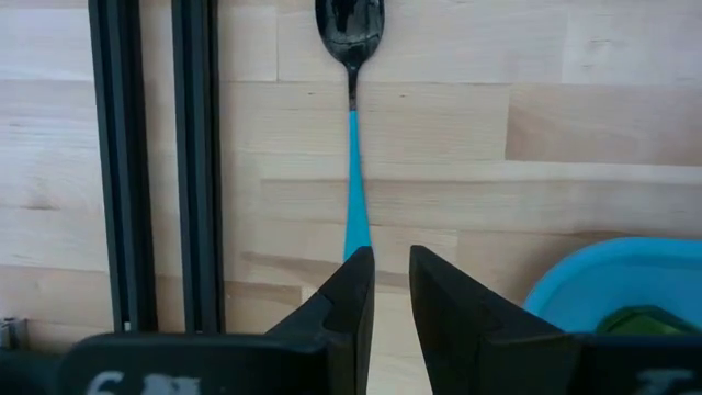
Q1. Estimate the camera's range to the spoon at (353, 165). In inches, please. A rough figure will do. Just the number.
A1. 9

Q2. Estimate the camera's range to the point at (360, 233). In inches, please. A rough figure will do. Just the number.
A2. 9

Q3. Estimate the camera's range to the point at (216, 29). In inches, please. A rough figure will do. Just the number.
A3. 9

Q4. Estimate the camera's range to the point at (426, 252). In inches, please. A rough figure will do. Just the number.
A4. 4

Q5. Estimate the camera's range to the point at (588, 85). In inches, please. A rough figure will do. Just the number.
A5. 8

Q6. Estimate the camera's range to the point at (619, 210). In inches, please. A rough figure will do. Just the number.
A6. 9

Q7. how far away is the spoon at (353, 165) from the point at (588, 85)
In inches, please. A rough figure will do. Just the number.
A7. 6

Q8. Next, the distance between the point at (426, 252) and the point at (405, 40). In inches, please. A rough figure will do. Just the number.
A8. 7

